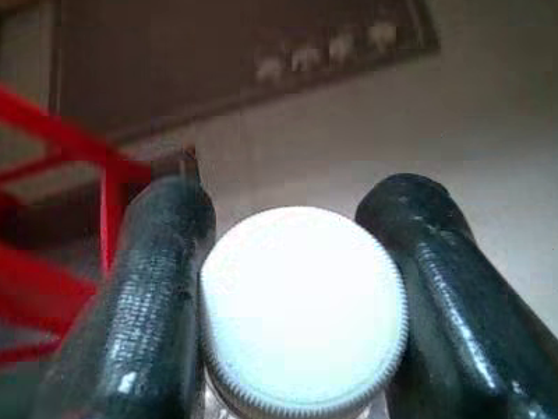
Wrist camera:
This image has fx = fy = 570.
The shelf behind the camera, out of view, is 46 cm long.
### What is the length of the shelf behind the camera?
46 cm

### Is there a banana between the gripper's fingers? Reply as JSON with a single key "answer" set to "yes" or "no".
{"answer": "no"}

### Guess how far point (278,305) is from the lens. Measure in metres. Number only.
0.073

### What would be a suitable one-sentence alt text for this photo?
Two dark gripper fingers hold an item with a round white ridged cap above a pale floor, with a red frame to the left.

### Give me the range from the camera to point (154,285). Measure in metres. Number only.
0.065

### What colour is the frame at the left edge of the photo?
Red

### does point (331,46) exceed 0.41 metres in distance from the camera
yes

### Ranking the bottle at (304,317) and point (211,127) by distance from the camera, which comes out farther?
point (211,127)

